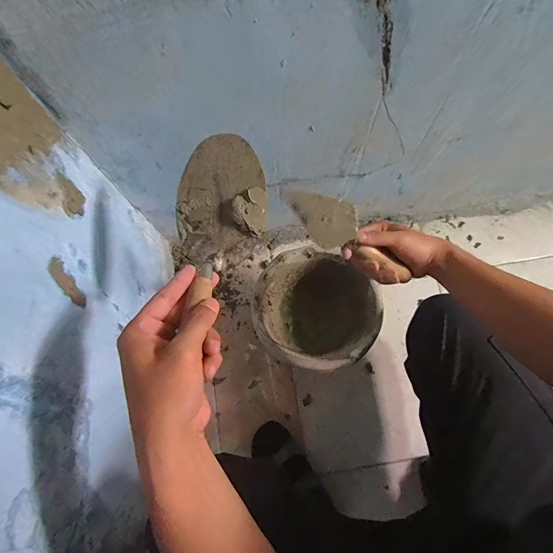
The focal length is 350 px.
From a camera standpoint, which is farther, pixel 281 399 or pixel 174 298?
pixel 281 399

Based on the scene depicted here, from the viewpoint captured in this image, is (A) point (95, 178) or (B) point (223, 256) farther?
(A) point (95, 178)

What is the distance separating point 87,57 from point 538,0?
0.528 metres

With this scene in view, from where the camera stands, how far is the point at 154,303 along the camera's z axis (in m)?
0.308

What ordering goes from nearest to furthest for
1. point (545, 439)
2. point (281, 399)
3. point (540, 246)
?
point (545, 439) → point (281, 399) → point (540, 246)

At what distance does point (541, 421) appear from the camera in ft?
1.596

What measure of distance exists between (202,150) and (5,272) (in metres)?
0.243

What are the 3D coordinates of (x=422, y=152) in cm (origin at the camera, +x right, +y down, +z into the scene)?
(27.6, -23.3, 65.0)

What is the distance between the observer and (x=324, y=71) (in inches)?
17.86

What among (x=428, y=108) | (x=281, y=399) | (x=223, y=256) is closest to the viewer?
(x=223, y=256)

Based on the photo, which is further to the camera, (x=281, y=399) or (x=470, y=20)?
(x=281, y=399)

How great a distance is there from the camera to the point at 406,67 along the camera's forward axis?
468mm

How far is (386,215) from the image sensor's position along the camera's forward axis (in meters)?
0.906

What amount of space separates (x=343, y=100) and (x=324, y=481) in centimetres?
75.2

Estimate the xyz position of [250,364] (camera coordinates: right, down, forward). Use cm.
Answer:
(-6.3, 21.2, 83.3)

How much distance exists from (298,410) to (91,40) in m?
0.755

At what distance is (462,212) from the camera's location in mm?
926

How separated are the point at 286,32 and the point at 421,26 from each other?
0.538 ft

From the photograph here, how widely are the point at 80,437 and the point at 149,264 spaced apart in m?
0.393

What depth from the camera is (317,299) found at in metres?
0.863

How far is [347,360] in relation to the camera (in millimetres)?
668

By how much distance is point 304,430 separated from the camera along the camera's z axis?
792 millimetres

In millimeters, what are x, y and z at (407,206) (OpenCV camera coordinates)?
(333, -178, 880)
